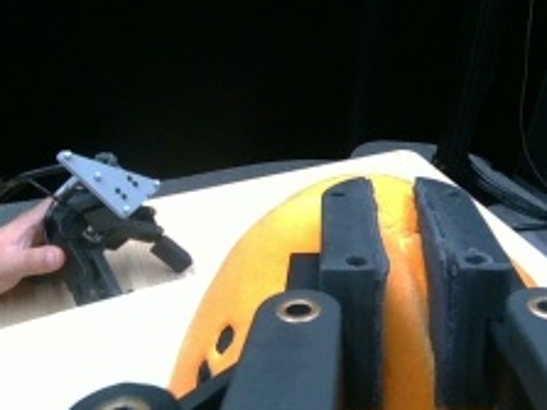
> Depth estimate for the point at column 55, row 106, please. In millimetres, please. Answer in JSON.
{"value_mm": 1422}
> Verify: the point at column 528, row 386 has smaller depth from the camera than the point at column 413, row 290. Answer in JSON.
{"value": true}
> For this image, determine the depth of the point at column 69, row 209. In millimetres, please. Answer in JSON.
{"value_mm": 481}
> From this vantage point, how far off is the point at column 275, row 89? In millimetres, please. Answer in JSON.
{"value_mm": 1593}
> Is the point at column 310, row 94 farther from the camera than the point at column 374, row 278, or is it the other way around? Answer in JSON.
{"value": "point at column 310, row 94"}
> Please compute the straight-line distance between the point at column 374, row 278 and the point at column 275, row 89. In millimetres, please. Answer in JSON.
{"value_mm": 1558}
